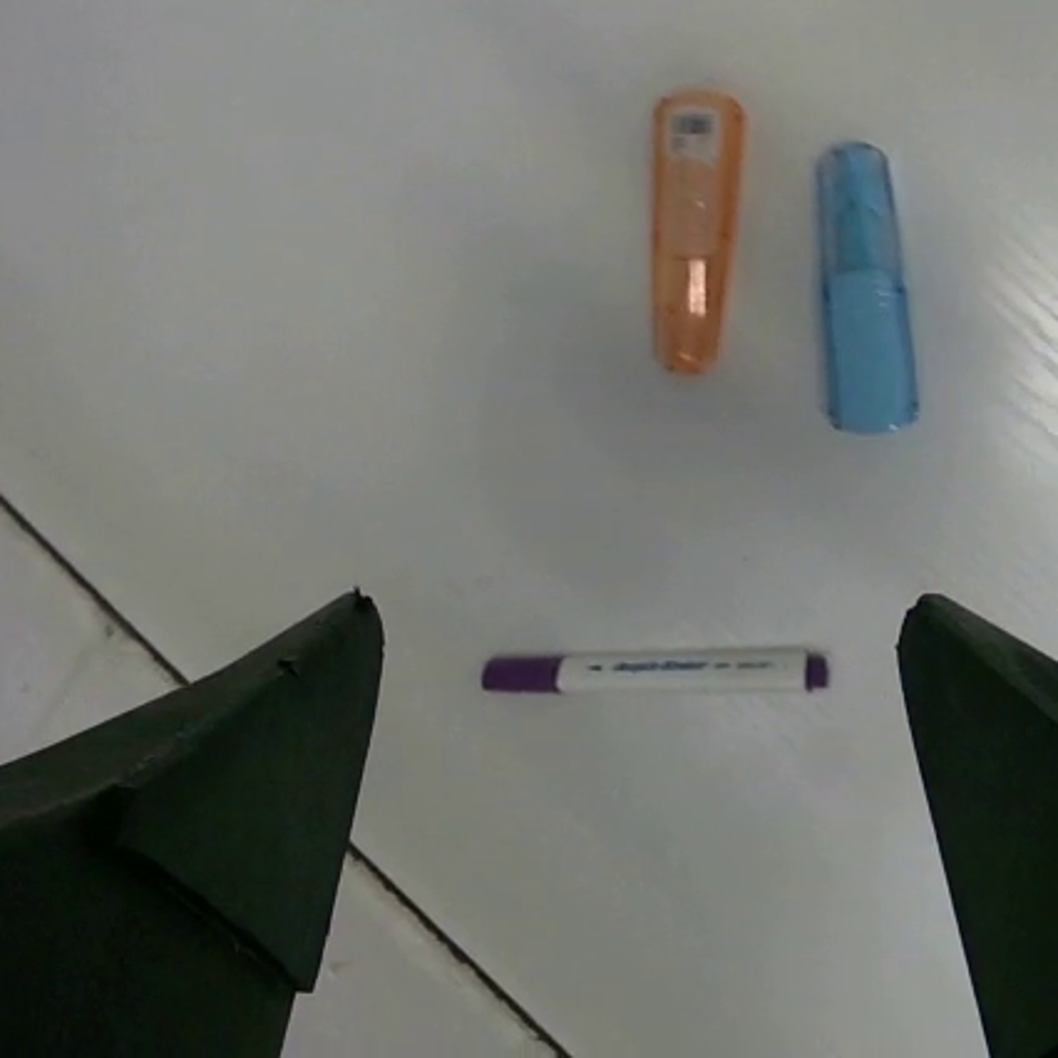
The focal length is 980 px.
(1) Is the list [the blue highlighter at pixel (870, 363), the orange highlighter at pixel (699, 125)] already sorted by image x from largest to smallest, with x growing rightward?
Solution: Yes.
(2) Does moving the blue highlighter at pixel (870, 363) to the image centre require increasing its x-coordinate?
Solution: No.
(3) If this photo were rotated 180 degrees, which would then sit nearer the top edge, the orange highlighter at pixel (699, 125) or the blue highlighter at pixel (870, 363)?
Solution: The blue highlighter.
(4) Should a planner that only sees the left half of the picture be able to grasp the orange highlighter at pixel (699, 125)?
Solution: No.
